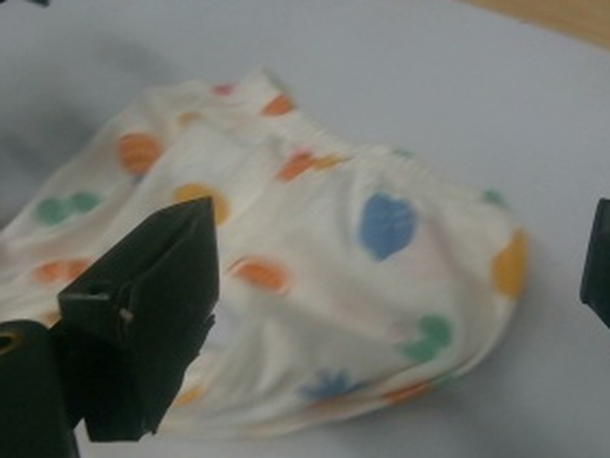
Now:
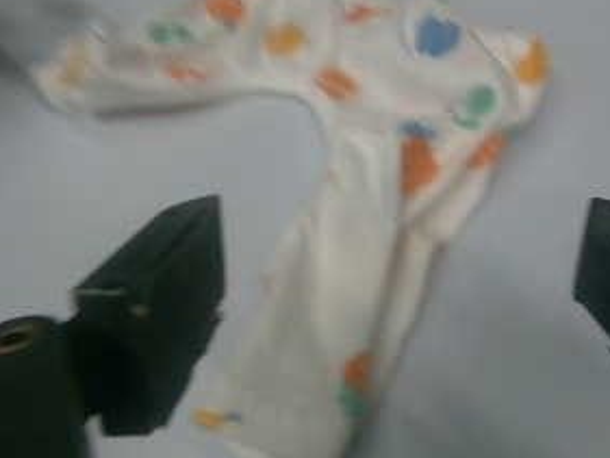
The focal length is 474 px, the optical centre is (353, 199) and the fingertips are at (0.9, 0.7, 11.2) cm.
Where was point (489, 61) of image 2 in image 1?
[448, 275]
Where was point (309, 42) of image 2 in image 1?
[228, 212]
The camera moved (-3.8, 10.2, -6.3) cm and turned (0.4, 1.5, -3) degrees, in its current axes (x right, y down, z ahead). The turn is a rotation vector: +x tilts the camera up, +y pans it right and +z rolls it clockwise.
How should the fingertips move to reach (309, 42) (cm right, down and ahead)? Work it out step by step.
Same point in image 1: (228, 212)
Lens distortion: small
Without the rotation = (228, 212) rotated by (-0.4, -1.5, 3) degrees = (214, 208)
Parallax in y = 208 - 42 = 166 px
Pixels from centre = 208 - 199 = 9 px
Depth = (focal length * move down - pixels from centre * move ahead) / parallax = (474 * 10.2 - 9 * (-6.3)) / 166 = (4834.8 - (-56.7)) / 166 = 4891.5 / 166 = 29.5 cm
Right of the camera = (x - centre x) * depth / focal length = (309 - 353) * 29.5 / 474 = -2.7 cm
Down from the camera = (y - centre y) * depth / focal length = (42 - 199) * 29.5 / 474 = -9.8 cm
From the fingertips = (right, down, depth) - fingertips = (-2.7, -9.8, 29.5) - (0.9, 0.7, 11.2) = (-3.6, -10.5, 18.3) cm
If I closed now, would that point be between the fingertips? no
